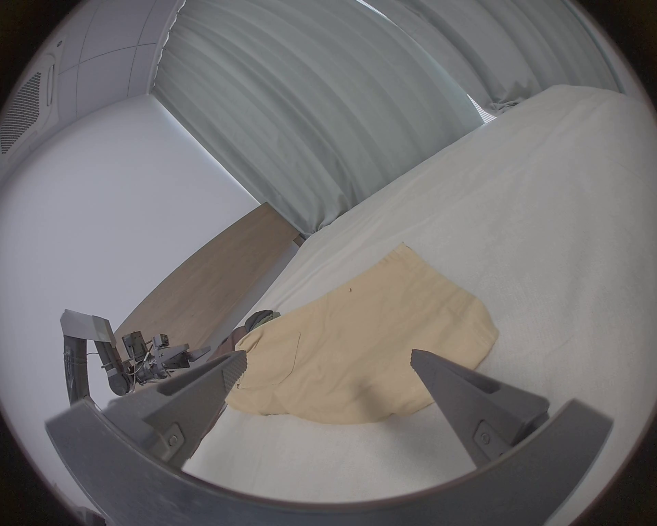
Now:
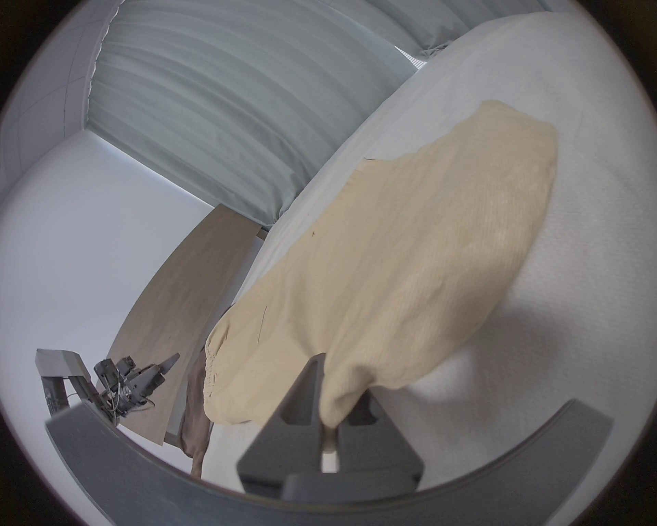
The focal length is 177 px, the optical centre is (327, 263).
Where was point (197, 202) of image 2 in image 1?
[243, 193]
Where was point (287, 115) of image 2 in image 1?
[348, 138]
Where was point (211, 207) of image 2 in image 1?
[258, 202]
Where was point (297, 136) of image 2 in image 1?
[354, 160]
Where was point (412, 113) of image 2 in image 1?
[468, 205]
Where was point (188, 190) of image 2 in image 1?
[239, 181]
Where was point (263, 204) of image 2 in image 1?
[306, 214]
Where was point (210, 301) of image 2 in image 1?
[237, 293]
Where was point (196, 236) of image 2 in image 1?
[238, 228]
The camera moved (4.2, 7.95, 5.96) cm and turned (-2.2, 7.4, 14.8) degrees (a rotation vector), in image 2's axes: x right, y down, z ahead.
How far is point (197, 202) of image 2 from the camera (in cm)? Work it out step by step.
Match in image 1: (243, 193)
Lens distortion: too large to triangulate
Estimated depth ≈ 115.5 cm
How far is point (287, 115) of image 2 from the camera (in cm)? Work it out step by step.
Match in image 1: (348, 138)
Lens distortion: too large to triangulate
Estimated depth ≈ 79.2 cm
